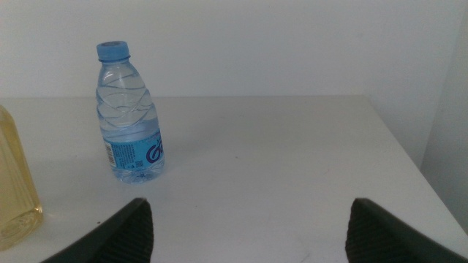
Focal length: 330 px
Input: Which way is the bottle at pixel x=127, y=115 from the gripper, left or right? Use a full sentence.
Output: For alignment with the bottle at pixel x=127, y=115, the direction of travel is left.
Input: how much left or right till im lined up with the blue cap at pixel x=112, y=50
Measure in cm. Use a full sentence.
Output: Measured sideways from the fingers, the position of the blue cap at pixel x=112, y=50 is 13 centimetres to the left.
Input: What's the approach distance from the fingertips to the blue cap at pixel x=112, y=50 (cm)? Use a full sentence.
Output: For the fingertips to be even with the blue cap at pixel x=112, y=50, the arm must advance 24 centimetres.
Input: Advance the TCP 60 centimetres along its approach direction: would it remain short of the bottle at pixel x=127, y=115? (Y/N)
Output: N
